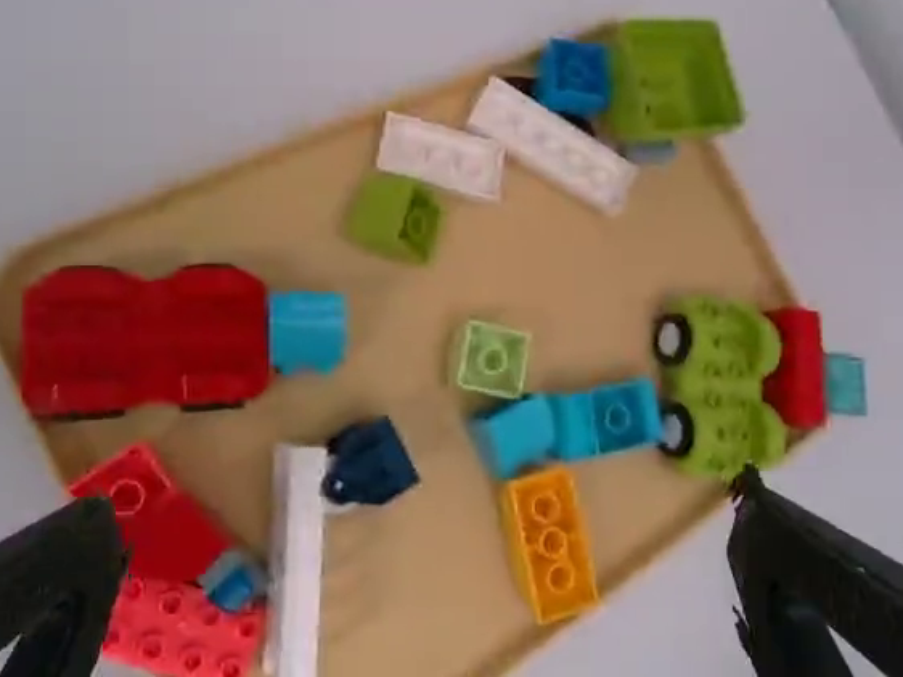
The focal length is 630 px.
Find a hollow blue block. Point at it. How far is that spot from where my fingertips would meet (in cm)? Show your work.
Where the fingertips would meet: pixel (428, 525), depth ≈ 9.5 cm
Hollow blue block: pixel (306, 319), depth ≈ 26.6 cm
Forward = object depth - fingertip depth = 26.6 - 9.5 = 17.1 cm
Right of the fingertips ≈ -5.1 cm
Down from the fingertips ≈ -2.5 cm
Total distance = sqrt(forward^2 + right^2 + down^2) = sqrt(17.1^2 + (-5.1)^2 + (-2.5)^2) = 18.0 cm
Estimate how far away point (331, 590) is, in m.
0.280
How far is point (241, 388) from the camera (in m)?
0.258
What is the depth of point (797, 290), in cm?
38.9
